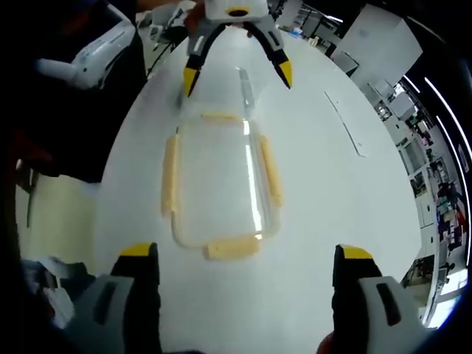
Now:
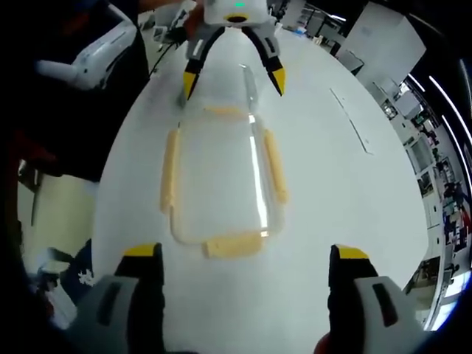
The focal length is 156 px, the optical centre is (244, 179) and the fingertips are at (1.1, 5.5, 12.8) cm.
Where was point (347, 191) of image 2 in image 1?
[341, 193]
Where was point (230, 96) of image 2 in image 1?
[226, 101]
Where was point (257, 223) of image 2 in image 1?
[252, 226]
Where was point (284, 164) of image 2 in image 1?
[279, 169]
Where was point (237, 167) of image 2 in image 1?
[233, 173]
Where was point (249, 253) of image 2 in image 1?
[247, 255]
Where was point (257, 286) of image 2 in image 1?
[254, 286]
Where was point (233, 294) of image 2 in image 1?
[232, 294]
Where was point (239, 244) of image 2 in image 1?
[237, 246]
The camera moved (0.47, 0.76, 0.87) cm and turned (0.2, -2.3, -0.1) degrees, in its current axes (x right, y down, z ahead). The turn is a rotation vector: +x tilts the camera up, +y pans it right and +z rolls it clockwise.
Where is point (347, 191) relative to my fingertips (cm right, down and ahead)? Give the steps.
In image 1: (341, 193)
Lens distortion: too large to triangulate
Estimated depth ≈ 24.5 cm
Right of the camera ≈ 19.4 cm
Down from the camera ≈ 2.2 cm
From the fingertips = (right, down, depth) − fingertips = (19.4, 2.2, 24.5) − (1.1, 5.5, 12.8) = (18.3, -3.3, 11.7) cm
Would the fingertips close on that exact spot? no
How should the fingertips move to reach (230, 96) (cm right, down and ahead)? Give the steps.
In image 1: (226, 101)
Lens distortion: small
Corrected for the turn = (226, 101) rotated by (-0.2, 2.3, 0.1) degrees = (232, 102)
Parallax in y = 102 − 96 = 6 px, too small to triangulate
Estimated depth ≈ 27.7 cm
Right of the camera ≈ -2.7 cm
Down from the camera ≈ -16.4 cm
From the fingertips = (right, down, depth) − fingertips = (-2.7, -16.4, 27.7) − (1.1, 5.5, 12.8) = (-3.8, -21.9, 14.9) cm
Would the fingertips close on that exact spot? no
